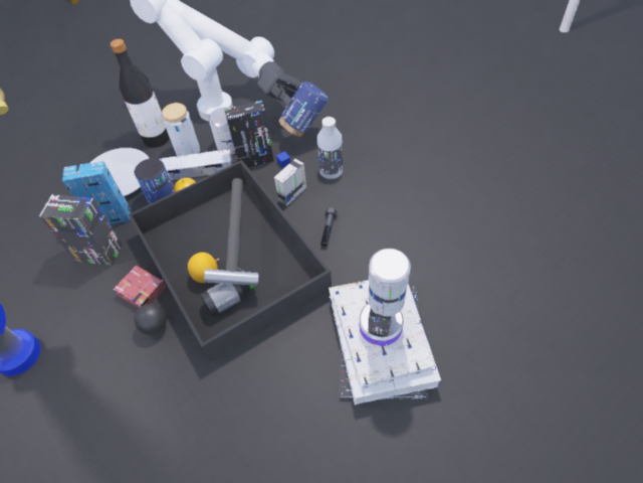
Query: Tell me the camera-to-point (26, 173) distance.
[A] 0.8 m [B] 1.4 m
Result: [B] 1.4 m
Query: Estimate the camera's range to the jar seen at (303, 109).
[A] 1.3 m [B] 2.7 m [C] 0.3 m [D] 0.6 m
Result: [A] 1.3 m
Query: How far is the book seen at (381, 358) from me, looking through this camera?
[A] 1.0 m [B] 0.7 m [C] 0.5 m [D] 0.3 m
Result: [A] 1.0 m
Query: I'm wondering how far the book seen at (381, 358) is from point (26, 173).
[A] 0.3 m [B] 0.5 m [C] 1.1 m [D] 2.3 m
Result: [C] 1.1 m
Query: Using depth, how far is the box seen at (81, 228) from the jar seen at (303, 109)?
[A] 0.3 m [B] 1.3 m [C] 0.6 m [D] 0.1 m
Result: [C] 0.6 m
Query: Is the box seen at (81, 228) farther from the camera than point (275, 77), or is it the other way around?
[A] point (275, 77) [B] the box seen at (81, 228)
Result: [A] point (275, 77)
